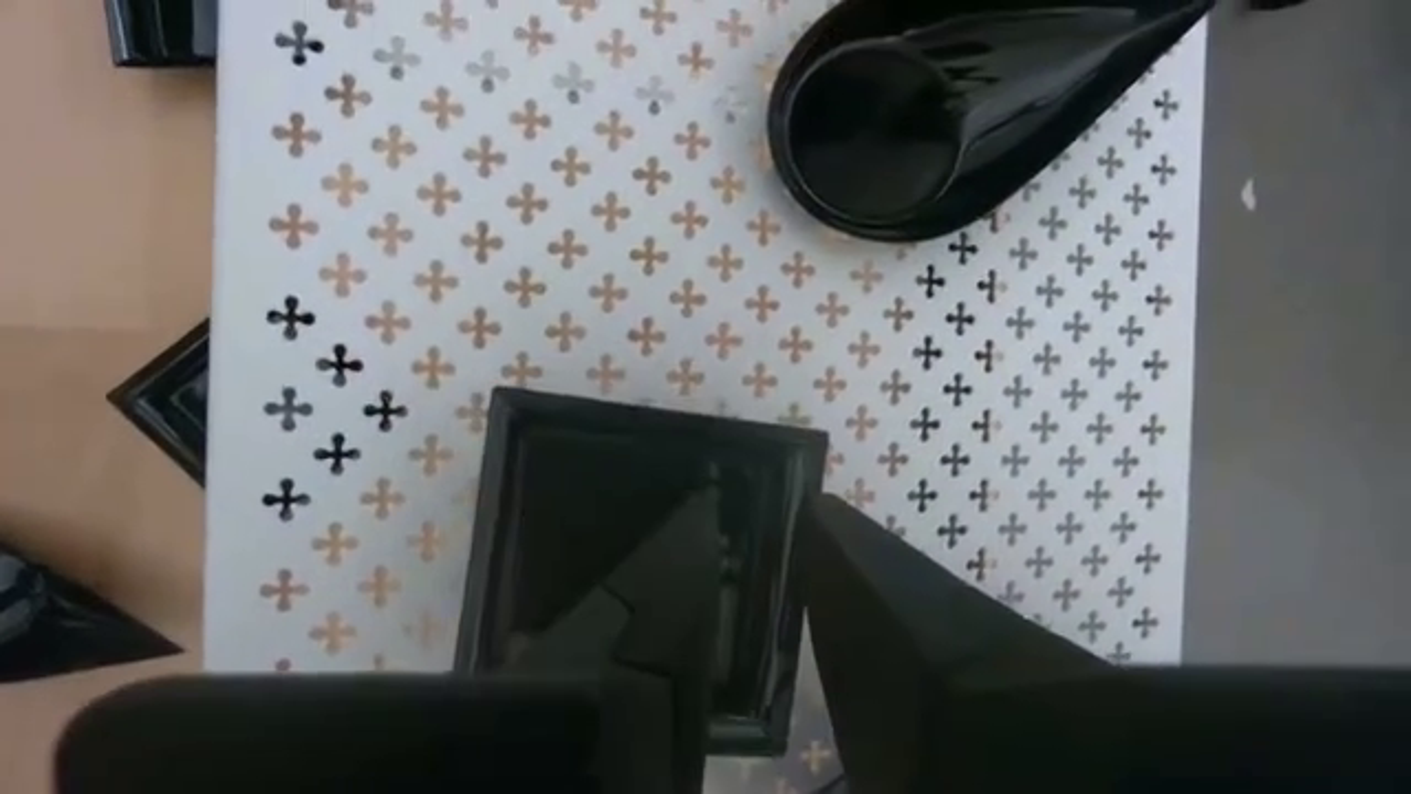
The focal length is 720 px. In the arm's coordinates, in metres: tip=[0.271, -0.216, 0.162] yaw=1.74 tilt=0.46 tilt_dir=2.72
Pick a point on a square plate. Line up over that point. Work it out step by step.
Square plate: pixel (596, 464)
Spot straight below the gripper: (732, 508)
Offset right in the picture ~ -0.023 m
Offset up in the picture ~ 0.008 m
Picture right, in the arm's axes = (cos(yaw), sin(yaw)) = (cos(1.74), sin(1.74)) = (-0.168, 0.986)
Picture up, in the arm's axes = (-sin(yaw), cos(yaw)) = (-0.986, -0.168)
Move = offset right * picture right + offset up * picture up = -0.023 * (-0.168, 0.986) + 0.008 * (-0.986, -0.168) = (-0.004, -0.024) m
Target = tip + move = (0.271, -0.216) + (-0.004, -0.024) = (0.267, -0.240) m
Length of the move = sqrt((-0.004)**2 + (-0.024)**2) = 0.024 m
Lined up before the move (within 0.02 m)? 0.024 >= 0.02, so no
